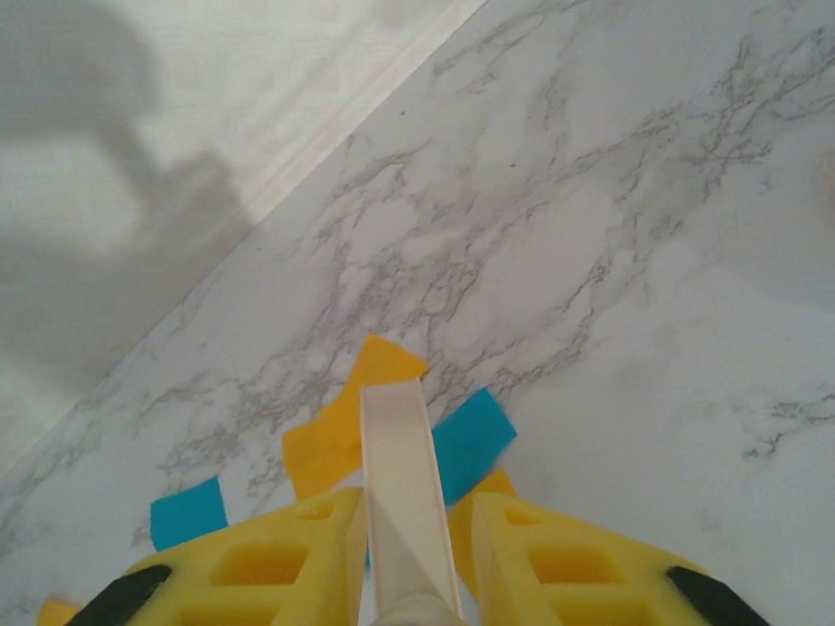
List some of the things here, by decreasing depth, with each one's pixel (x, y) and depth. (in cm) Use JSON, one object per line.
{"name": "blue paper piece", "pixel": [178, 518], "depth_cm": 34.3}
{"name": "orange paper piece", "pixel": [379, 361], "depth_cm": 31.3}
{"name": "orange paper piece", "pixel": [315, 463], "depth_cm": 30.9}
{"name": "blue paper piece", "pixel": [467, 444], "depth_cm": 26.4}

